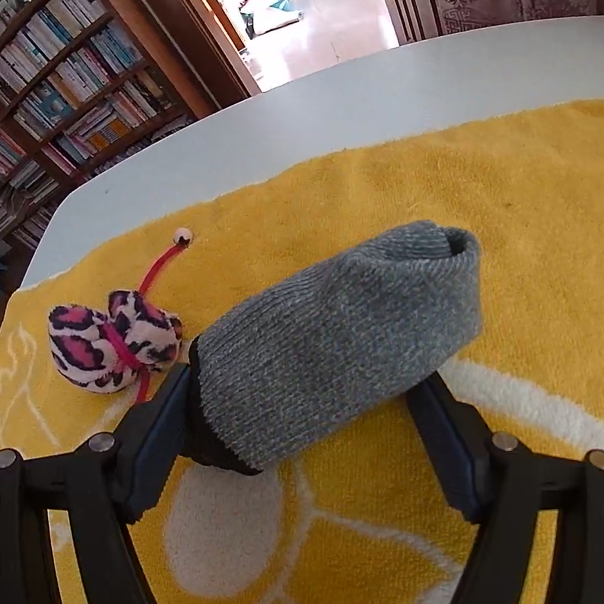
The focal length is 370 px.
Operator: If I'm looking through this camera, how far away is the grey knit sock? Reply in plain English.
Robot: Close to 0.096 meters.
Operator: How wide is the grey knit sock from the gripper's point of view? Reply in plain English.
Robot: My estimate is 0.045 meters.
